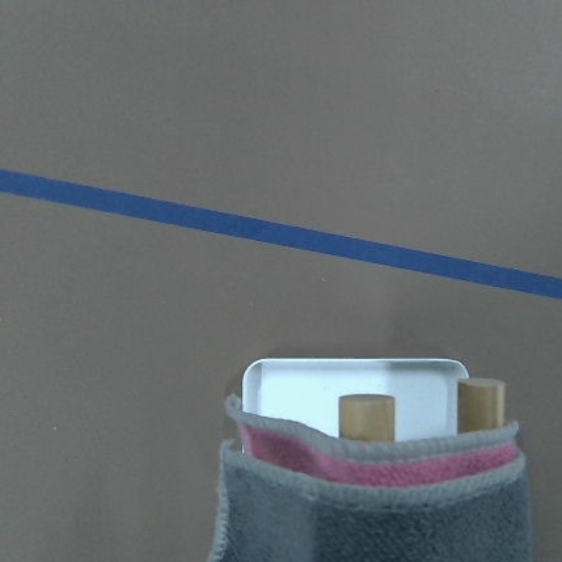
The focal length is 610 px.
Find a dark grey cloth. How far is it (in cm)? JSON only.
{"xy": [330, 553], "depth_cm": 15.3}
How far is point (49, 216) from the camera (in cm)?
27.3
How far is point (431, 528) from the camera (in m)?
0.152
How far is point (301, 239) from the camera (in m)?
0.285
